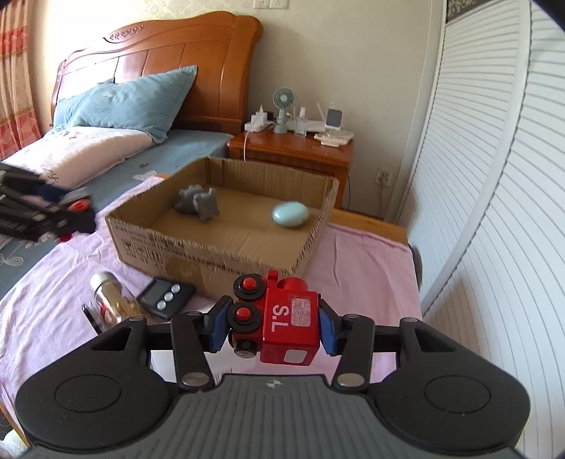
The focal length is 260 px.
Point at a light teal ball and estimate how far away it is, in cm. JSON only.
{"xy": [291, 214], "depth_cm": 38.9}
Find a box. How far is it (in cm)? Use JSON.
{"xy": [159, 241], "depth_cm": 26.6}
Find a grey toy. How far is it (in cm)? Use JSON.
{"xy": [193, 200], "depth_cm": 38.4}
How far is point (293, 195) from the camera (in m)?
0.46
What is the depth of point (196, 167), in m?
0.45
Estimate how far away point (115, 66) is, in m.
1.10
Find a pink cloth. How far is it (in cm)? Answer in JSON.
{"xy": [363, 273], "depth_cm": 34.9}
